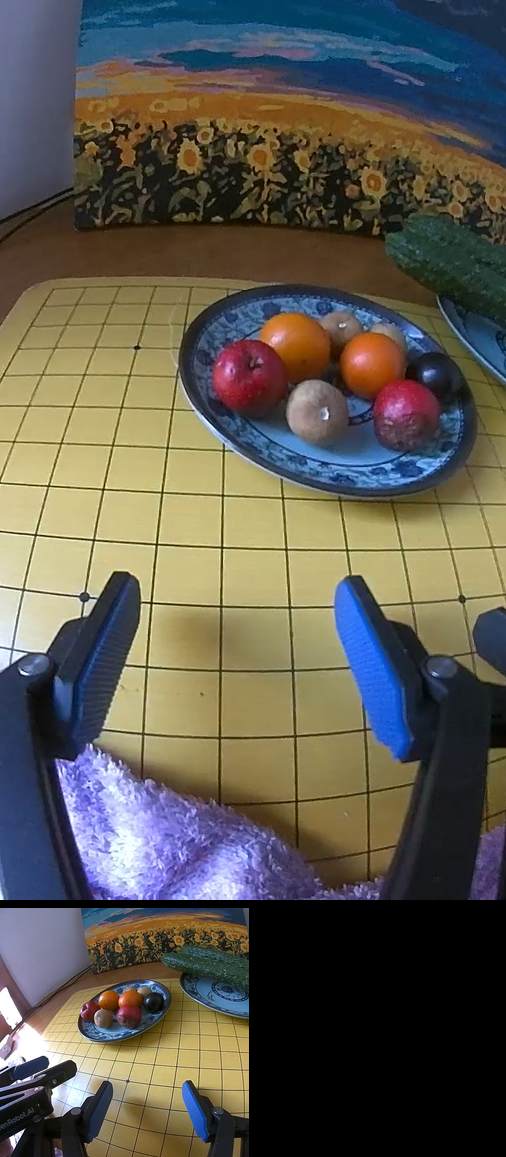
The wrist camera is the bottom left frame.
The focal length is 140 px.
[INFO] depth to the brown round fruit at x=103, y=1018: 0.19 meters
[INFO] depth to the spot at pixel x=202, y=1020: 0.16 meters
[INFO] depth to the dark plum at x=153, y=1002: 0.18 meters
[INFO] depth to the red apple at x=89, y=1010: 0.20 meters
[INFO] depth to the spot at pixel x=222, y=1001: 0.16 meters
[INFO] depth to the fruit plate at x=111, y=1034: 0.19 meters
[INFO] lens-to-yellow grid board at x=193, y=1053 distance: 0.13 meters
